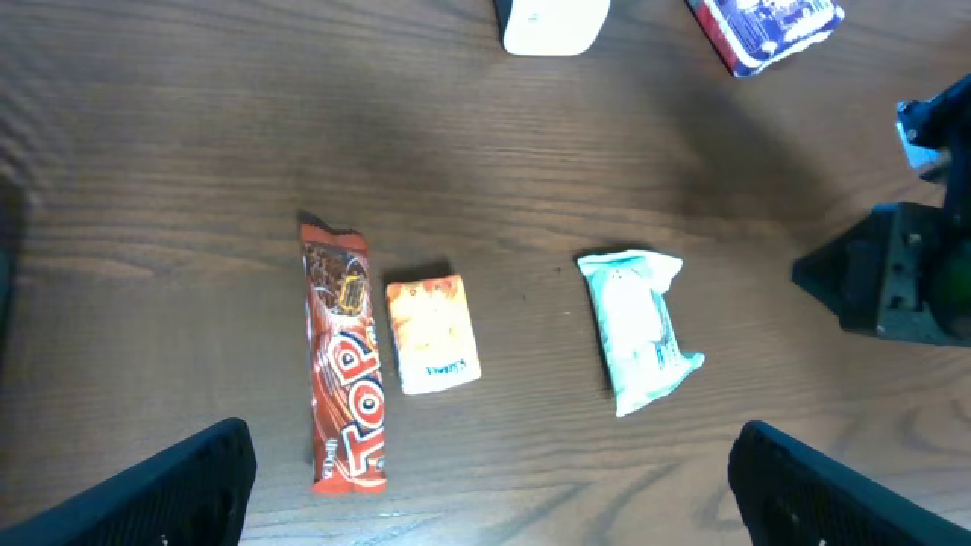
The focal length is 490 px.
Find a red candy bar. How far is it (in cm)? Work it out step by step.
Position in the image: (345, 364)
Edge pixels: (338, 234), (349, 493)
Size in pixels = √((349 - 338)² + (493 - 234)²) = 259 px
Actual size ≈ 17.3 cm
Distance = focal length · actual size / size in pixels = 490 · 17.3 / 259 = 32.7 cm
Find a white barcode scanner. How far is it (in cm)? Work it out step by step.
Position in the image: (548, 28)
Edge pixels: (499, 28), (600, 28)
Size in pixels = 600 - 499 = 101 px
Actual size ≈ 8.8 cm
Distance = focal length · actual size / size in pixels = 490 · 8.8 / 101 = 42.7 cm
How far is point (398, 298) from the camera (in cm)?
33.6
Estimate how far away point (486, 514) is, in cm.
34.3
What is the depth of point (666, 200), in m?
0.450
